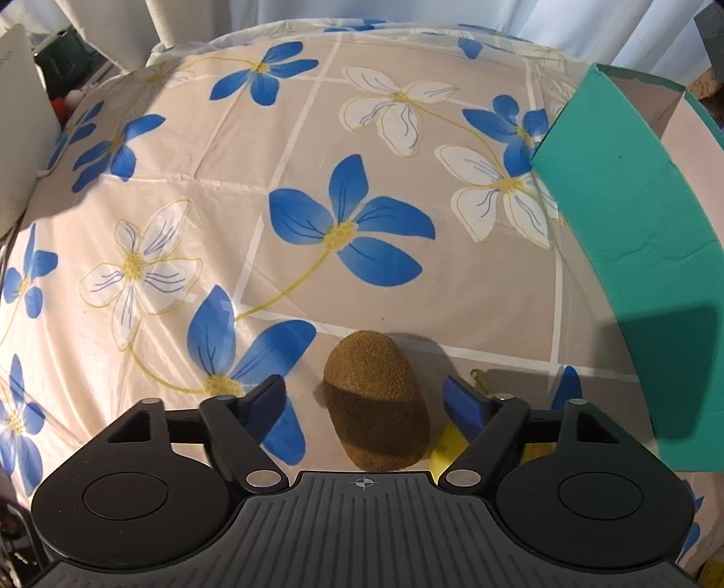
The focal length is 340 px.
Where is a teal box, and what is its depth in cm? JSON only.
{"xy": [634, 235], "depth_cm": 16.1}
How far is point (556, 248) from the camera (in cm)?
21.1
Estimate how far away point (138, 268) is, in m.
0.20
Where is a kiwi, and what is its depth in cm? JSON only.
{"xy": [377, 401], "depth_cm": 15.3}
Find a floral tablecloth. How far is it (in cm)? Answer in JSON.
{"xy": [317, 181], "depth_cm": 21.9}
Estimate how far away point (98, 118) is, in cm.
24.3
